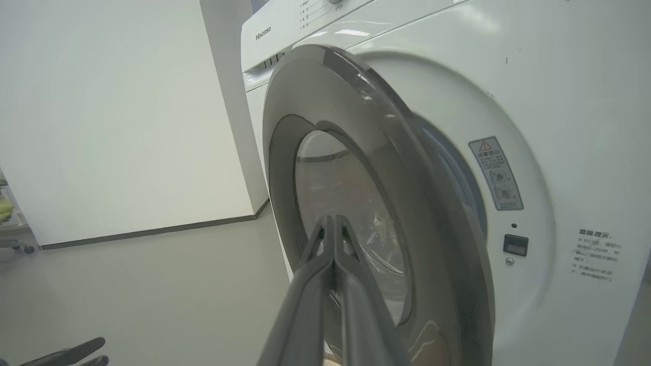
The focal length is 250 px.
Query: what depth is the surface at x=575, y=217 at
Report lengths in cm. Leave out the unit.
Result: 19.8
Query: How far away does the surface at x=512, y=79 sit from the point where this was shot? Report lengths in cm. Leave out the unit.
Result: 20.2
Query: How much distance separates the camera from the surface at x=219, y=174? Report lengths in cm. Leave out the unit.
Result: 147.9
Query: Judge whether the surface at x=570, y=194 lies more than 10cm away from the camera.
Result: yes
Query: Need depth of the surface at x=155, y=89 from the camera. Report lengths in cm. Leave out the unit.
Result: 131.3
Query: Between the surface at x=520, y=302 and the surface at x=219, y=174, what's the distance? Report lengths in cm. Leave out the unit.
Result: 148.5
Query: What depth would a depth sensor at the camera report for the surface at x=520, y=302? Report lengths in cm. Leave out the unit.
Result: 26.0
Query: Work out how far the surface at x=518, y=38 is from the camera's viewpoint. Report lengths in cm. Leave out the unit.
Result: 18.9
